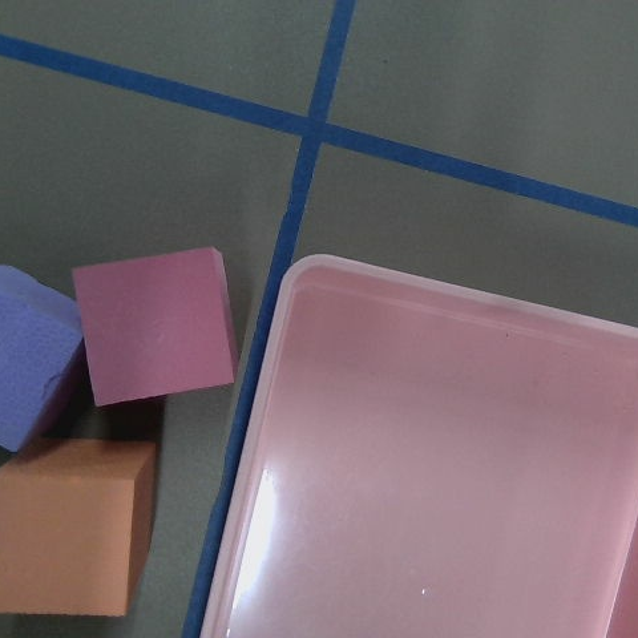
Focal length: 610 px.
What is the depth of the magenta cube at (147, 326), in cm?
24.5
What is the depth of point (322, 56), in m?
0.312
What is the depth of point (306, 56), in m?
0.312
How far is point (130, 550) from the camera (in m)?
0.263
